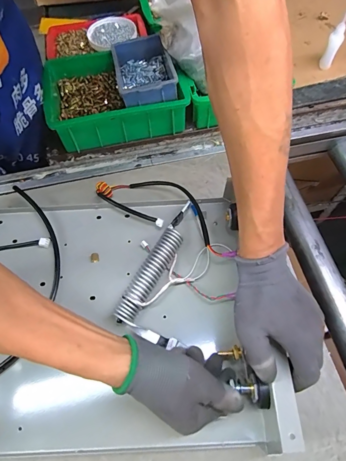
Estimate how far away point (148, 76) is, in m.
0.513
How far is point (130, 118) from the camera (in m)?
0.532
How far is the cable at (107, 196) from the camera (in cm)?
49.0
